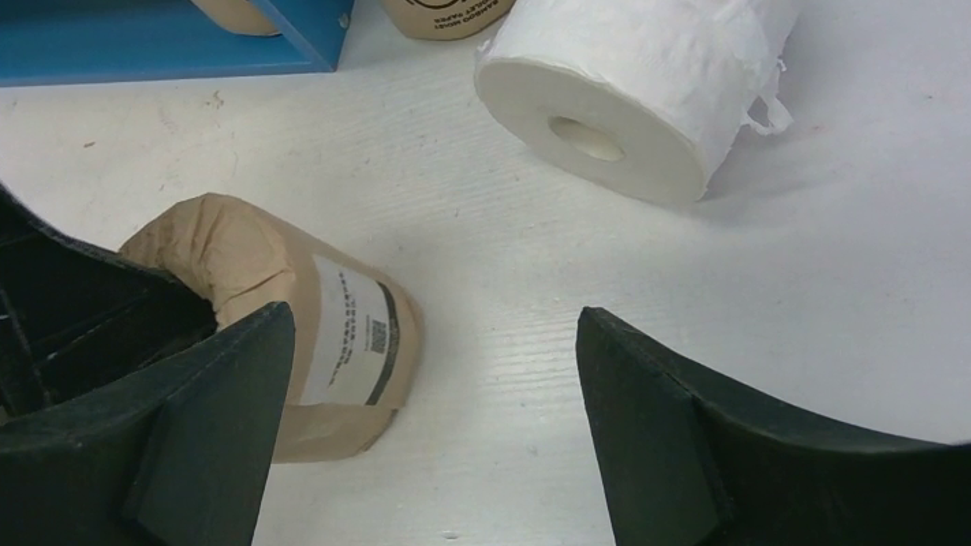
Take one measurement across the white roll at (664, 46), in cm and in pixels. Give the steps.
Real size: about 10.4 cm
Edge pixels: (508, 17), (779, 69)
Size in pixels = sqrt((779 - 508)^2 + (69 - 17)^2) = 276 px
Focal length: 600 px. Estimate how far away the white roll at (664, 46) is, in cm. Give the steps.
Distance from the camera = focal length * real size / size in pixels = 600 * 10.4 / 276 = 22.6 cm
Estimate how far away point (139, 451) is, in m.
0.074
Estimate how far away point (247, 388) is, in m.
0.114
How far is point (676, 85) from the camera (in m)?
0.207
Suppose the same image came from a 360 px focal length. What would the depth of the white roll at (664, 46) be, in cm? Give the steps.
Distance from the camera = focal length * real size / size in pixels = 360 * 10.4 / 276 = 13.6 cm
